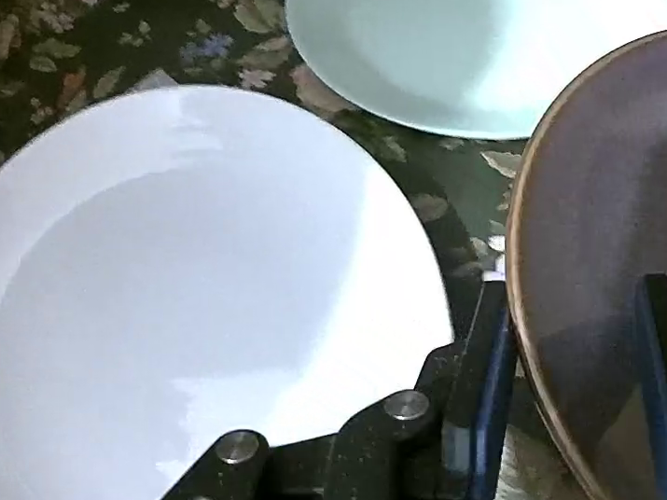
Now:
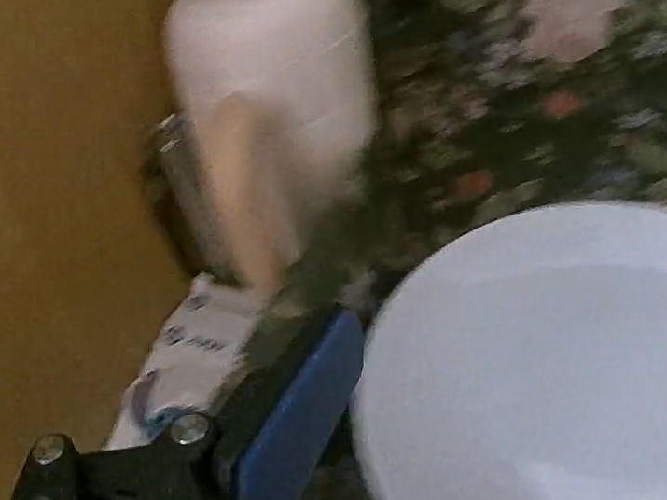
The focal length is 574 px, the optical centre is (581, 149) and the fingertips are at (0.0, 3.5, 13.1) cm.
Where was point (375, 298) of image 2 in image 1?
out of view
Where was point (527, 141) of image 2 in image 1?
[129, 22]
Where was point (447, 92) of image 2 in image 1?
out of view
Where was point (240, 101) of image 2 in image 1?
out of view
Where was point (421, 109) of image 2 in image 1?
[36, 8]
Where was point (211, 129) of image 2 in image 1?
out of view
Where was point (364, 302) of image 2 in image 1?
out of view
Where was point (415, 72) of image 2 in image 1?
out of view
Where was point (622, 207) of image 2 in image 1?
[176, 93]
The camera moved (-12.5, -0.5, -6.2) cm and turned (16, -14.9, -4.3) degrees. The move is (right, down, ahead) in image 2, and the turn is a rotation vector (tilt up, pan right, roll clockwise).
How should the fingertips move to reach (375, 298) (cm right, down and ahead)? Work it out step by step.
Match in image 1: out of view, so can't triangulate
Depth ≈ 21.4 cm
Right of the camera ≈ -8.3 cm
Down from the camera ≈ 6.0 cm
Offset = (right, down, depth) - fingertips = (-8.3, 6.0, 21.4) - (0.0, 3.5, 13.1) = (-8.3, 2.5, 8.3) cm
Between the fingers? no
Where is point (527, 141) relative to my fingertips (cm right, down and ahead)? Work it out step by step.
Match in image 1: (129, 22)
Lens distortion: too large to triangulate
Depth ≈ 33.6 cm
Right of the camera = (x - centre x) · depth / focal length = (527 - 581) · 33.6 / 574 = -3.2 cm
Down from the camera = (y - centre y) · depth / focal length = (141 - 149) · 33.6 / 574 = -0.5 cm
Offset = (right, down, depth) - fingertips = (-3.2, -0.5, 33.6) - (0.0, 3.5, 13.1) = (-3.2, -4.0, 20.5) cm
Between the fingers? no
